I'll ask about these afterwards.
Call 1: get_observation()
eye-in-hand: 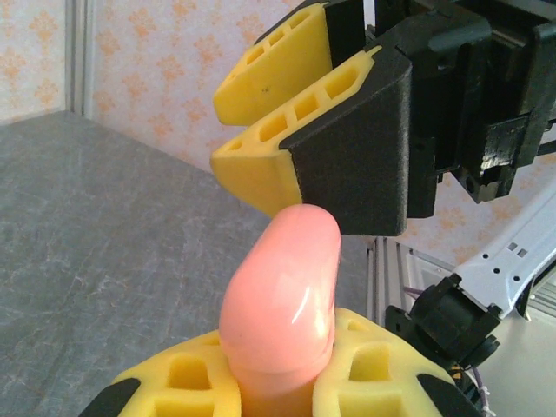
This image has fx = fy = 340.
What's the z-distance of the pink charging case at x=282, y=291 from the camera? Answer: The depth is 6.3 centimetres.
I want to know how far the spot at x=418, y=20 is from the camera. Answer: I'd say 9.4 centimetres.
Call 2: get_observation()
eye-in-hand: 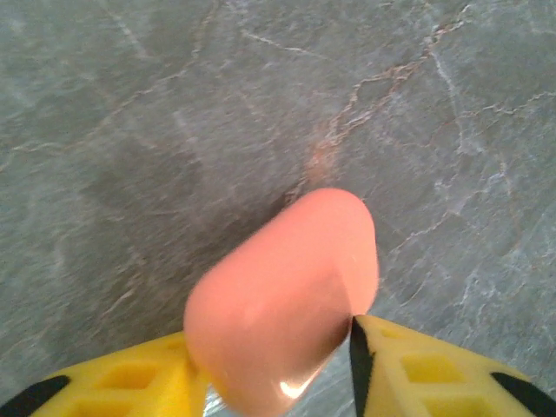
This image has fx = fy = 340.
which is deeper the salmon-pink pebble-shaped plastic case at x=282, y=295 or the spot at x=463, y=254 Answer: My answer is the spot at x=463, y=254.
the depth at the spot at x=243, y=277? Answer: About 7.1 centimetres from the camera.
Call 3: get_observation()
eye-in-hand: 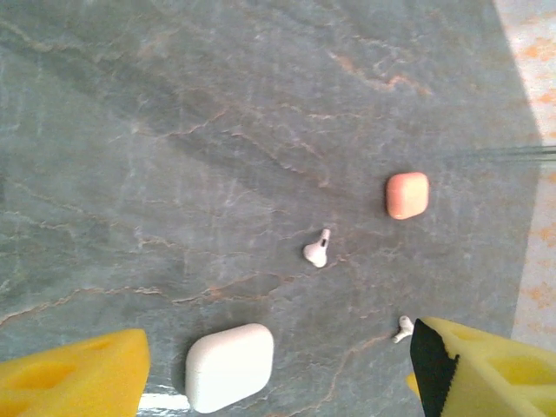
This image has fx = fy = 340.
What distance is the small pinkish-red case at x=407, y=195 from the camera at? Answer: The depth is 32.8 centimetres.
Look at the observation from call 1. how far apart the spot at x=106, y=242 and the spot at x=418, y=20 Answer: It comes to 46.7 centimetres.
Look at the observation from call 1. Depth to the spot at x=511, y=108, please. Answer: 9.2 centimetres from the camera.
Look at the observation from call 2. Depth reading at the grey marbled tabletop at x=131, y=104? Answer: The camera is 9.3 centimetres from the grey marbled tabletop at x=131, y=104.
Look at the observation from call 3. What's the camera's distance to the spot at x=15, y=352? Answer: Roughly 14.6 centimetres from the viewpoint.
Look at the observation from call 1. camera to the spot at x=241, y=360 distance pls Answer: 6.1 centimetres or so.
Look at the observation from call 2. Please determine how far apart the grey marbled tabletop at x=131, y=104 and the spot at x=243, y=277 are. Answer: approx 5.8 centimetres
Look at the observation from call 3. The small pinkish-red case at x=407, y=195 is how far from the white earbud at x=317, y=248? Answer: They're about 12.8 centimetres apart.
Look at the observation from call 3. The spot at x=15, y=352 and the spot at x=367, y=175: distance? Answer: Around 27.5 centimetres.
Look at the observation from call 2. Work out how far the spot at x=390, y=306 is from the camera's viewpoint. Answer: I'd say 12.6 centimetres.
